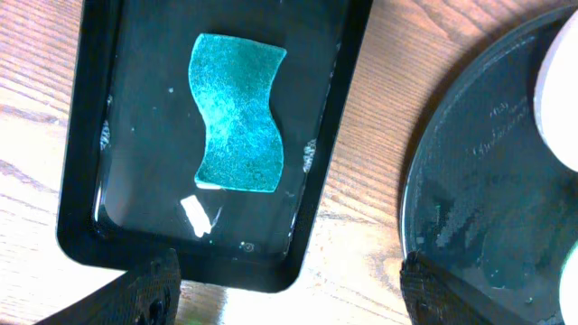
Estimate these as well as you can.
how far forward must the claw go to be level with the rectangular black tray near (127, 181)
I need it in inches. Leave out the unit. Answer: 5.7
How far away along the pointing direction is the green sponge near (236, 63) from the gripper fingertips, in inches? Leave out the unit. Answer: 6.1
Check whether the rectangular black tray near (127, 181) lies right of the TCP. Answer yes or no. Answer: No.
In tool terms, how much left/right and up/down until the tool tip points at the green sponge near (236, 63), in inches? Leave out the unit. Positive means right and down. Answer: (-1.6, -1.7)
